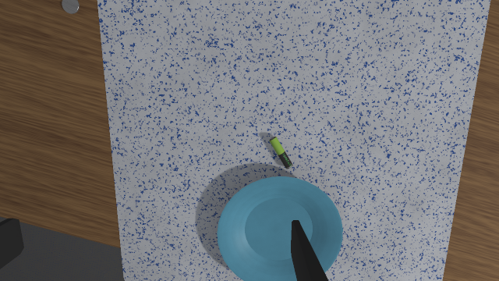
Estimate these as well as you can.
Relative move from jaws to the coin?
A: 18 centimeters to the left, 14 centimeters up, 25 centimeters forward
B: 18 centimeters to the right, 14 centimeters down, 25 centimeters forward
C: 18 centimeters to the right, 14 centimeters up, 25 centimeters forward
D: 18 centimeters to the left, 14 centimeters down, 25 centimeters forward
Answer: A: 18 centimeters to the left, 14 centimeters up, 25 centimeters forward
How far laterally do the gripper fingers have to travel to be aligned with the plate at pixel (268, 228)?
A: 6 centimeters to the left
B: 6 centimeters to the right
Answer: B: 6 centimeters to the right
How much reach is still needed along the approach axis to get level with the plate?
A: 11 centimeters
B: 25 centimeters
Answer: B: 25 centimeters
How much space is there between your fingertips and the battery?
A: 16 centimeters
B: 25 centimeters
C: 11 centimeters
Answer: B: 25 centimeters
Identify whether pixel (18, 101) is left or right of the gripper in the image.
A: right
B: left
Answer: B: left
Work out whether, in its camera frame, the gripper shifts up or down to point straight at pixel (164, 90).
A: up
B: down
Answer: A: up
Distance from the end of the fingers to pixel (422, 215), please.
A: 39 centimeters
B: 79 centimeters
Answer: A: 39 centimeters
What's the range from the camera to pixel (18, 101)?
A: 34 centimeters
B: 6 centimeters
C: 10 centimeters
D: 19 centimeters
Answer: A: 34 centimeters
